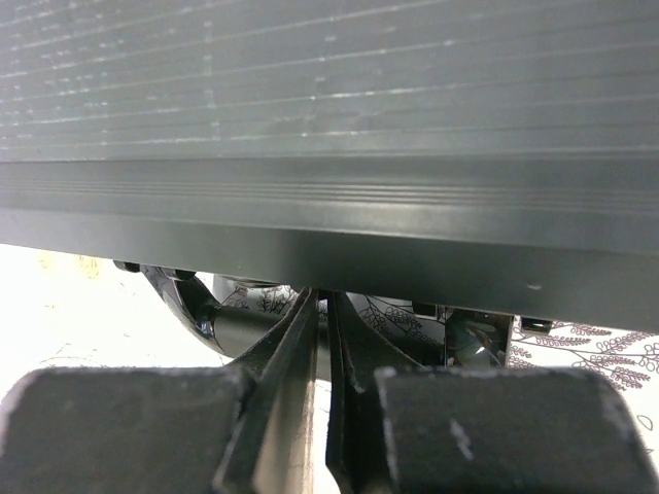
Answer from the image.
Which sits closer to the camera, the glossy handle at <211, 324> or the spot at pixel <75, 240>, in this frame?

The spot at pixel <75, 240>.

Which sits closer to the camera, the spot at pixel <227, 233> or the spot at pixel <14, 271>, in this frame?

The spot at pixel <227, 233>.

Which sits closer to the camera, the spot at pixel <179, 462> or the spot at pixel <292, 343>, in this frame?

The spot at pixel <179, 462>.

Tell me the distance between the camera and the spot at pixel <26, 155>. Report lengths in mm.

About 129mm.

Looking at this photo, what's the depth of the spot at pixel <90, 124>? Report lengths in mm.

About 118mm.

